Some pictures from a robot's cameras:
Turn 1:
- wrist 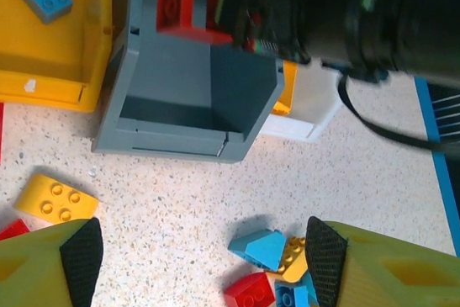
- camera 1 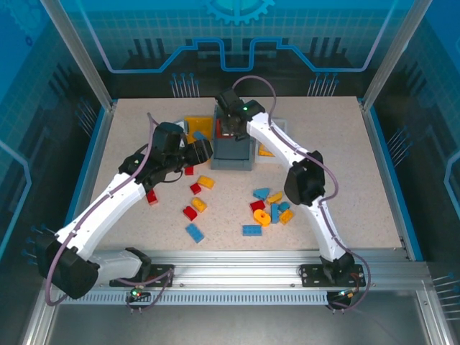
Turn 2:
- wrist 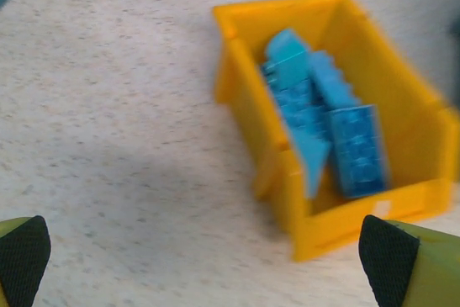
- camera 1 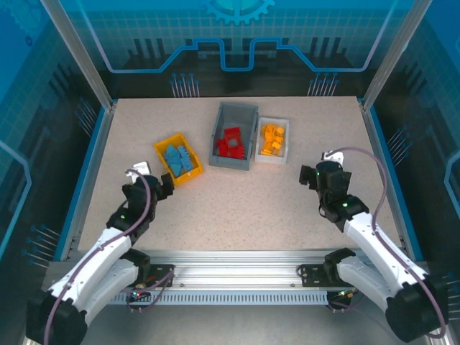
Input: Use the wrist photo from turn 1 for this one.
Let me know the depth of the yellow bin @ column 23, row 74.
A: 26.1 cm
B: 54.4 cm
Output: A
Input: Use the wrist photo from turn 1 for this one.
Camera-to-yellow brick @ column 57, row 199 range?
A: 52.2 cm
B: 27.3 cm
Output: B
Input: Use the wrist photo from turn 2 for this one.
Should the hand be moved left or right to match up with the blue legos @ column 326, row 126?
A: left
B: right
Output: B
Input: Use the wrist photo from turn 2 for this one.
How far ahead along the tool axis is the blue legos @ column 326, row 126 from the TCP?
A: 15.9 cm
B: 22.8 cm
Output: A
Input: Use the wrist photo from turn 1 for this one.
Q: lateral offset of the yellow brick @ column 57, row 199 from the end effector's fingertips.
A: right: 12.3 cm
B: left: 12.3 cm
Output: B
